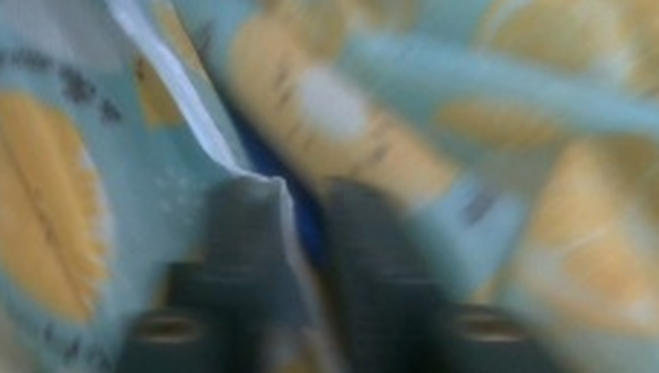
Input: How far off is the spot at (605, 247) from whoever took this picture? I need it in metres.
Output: 0.134 metres
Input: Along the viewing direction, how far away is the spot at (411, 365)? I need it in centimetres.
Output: 7.8 centimetres
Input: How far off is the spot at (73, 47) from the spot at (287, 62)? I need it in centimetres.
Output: 5.7 centimetres
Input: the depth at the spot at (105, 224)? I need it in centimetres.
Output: 14.5 centimetres
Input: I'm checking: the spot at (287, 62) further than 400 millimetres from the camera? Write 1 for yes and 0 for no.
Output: 0
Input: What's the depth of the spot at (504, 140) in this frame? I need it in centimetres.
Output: 14.7 centimetres
